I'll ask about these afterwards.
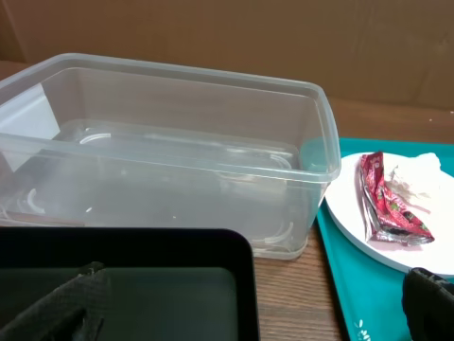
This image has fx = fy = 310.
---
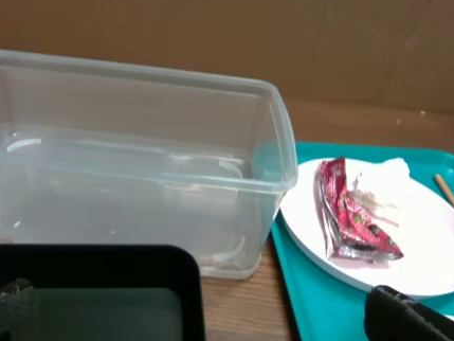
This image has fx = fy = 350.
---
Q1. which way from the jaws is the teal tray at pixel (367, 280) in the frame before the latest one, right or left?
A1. Right

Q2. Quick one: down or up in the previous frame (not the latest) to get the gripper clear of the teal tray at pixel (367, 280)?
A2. Up

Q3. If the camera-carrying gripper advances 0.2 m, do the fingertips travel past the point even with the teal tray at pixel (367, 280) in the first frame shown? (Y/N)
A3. Y

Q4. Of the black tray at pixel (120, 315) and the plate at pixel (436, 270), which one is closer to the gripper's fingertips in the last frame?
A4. The black tray

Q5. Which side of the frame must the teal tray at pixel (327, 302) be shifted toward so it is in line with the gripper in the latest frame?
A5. Left

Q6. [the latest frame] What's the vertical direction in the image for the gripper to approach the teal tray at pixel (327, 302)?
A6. Down

